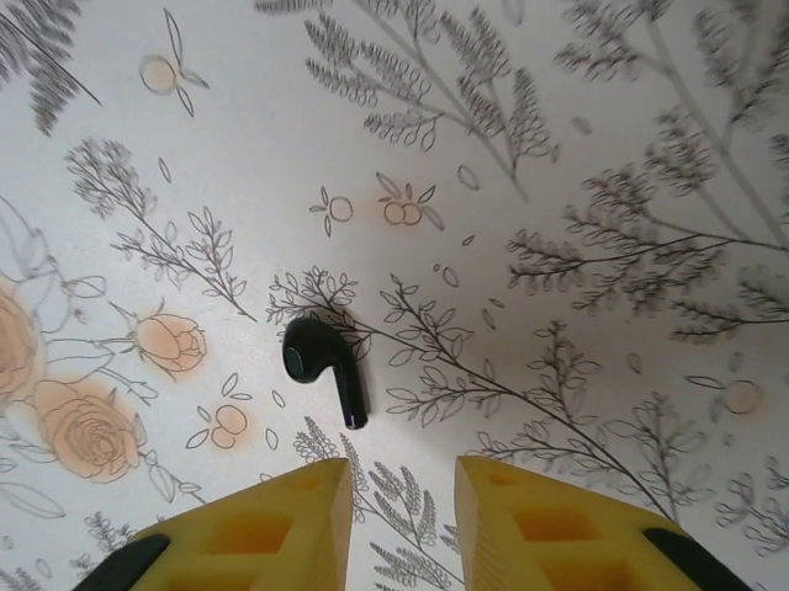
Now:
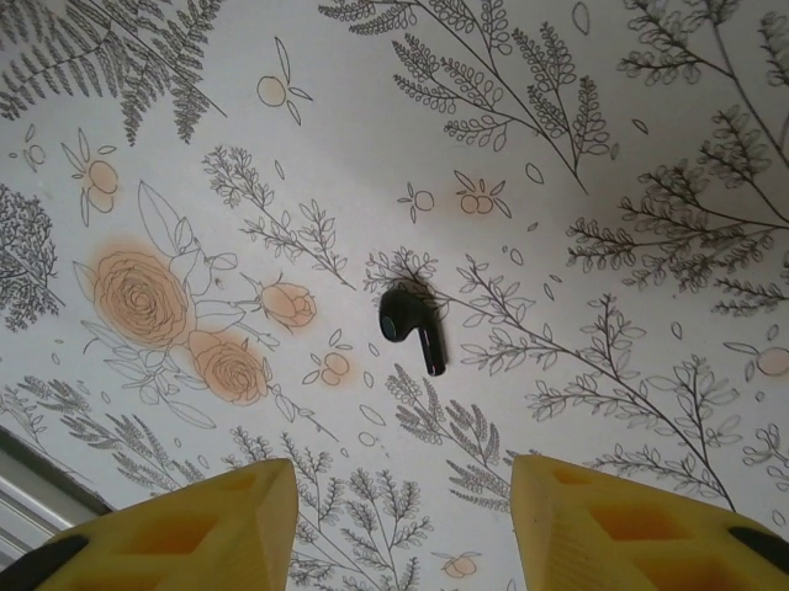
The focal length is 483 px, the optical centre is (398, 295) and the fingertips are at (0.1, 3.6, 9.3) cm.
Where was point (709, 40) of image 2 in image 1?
[646, 35]
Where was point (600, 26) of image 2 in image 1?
[534, 15]
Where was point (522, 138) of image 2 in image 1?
[453, 136]
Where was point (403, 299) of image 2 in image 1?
[316, 332]
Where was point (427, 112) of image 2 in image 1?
[344, 104]
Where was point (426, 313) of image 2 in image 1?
[343, 350]
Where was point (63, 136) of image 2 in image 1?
out of view
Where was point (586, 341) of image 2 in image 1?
[534, 380]
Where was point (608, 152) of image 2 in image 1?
[548, 153]
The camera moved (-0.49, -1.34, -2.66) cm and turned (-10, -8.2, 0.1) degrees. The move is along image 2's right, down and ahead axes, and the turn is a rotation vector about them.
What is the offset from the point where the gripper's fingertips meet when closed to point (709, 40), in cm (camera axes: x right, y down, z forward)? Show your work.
Same point in image 1: (646, 35)
Lens distortion: small
Without the rotation = (646, 35) rotated by (10, 8.2, -0.1) degrees = (782, -122)
Shift in y = -122 - 40 = -162 px
Pixels from centre = -122 - 295 = -417 px
Depth = (focal length × move down - pixels from centre × move ahead) / shift = (483 × (-1.34) - (-417) × (-2.66)) / (-162) = (-647.22 - 1109.22) / (-162) = -1756.44 / (-162) = 10.8 cm
Right of the camera ≈ 7.0 cm
Down from the camera ≈ -5.8 cm
Offset = (right, down, depth) - fingertips = (7.0, -5.8, 10.8) - (0.1, 3.6, 9.3) = (6.9, -9.4, 1.5) cm
Is that point where the fingertips would close? no
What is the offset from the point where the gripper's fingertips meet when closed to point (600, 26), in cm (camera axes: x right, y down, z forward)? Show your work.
Same point in image 1: (534, 15)
Lens distortion: small
Without the rotation = (534, 15) rotated by (10, 8.2, -0.1) degrees = (637, -134)
Shift in y = -134 - 26 = -160 px
Pixels from centre = -134 - 295 = -429 px
Depth = (focal length × move down - pixels from centre × move ahead) / shift = (483 × (-1.34) - (-429) × (-2.66)) / (-160) = (-647.22 - 1141.14) / (-160) = -1788.36 / (-160) = 11.2 cm
Right of the camera = (x - centre x) × depth / focal length = (600 - 398) × 11.2 / 483 = 4.7 cm
Down from the camera = (y - centre y) × depth / focal length = (26 - 295) × 11.2 / 483 = -6.2 cm
Offset = (right, down, depth) - fingertips = (4.7, -6.2, 11.2) - (0.1, 3.6, 9.3) = (4.6, -9.8, 1.9) cm
Is that point where the fingertips would close? no
